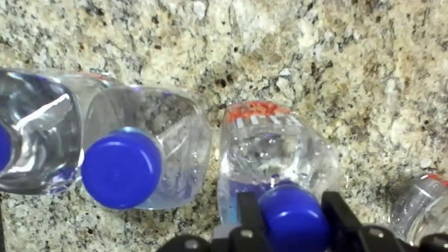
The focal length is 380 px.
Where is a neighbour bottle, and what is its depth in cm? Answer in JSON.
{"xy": [1, 144], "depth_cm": 15.4}
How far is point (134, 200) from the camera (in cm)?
14.9
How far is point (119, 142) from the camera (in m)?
0.142
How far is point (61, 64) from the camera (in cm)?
31.0
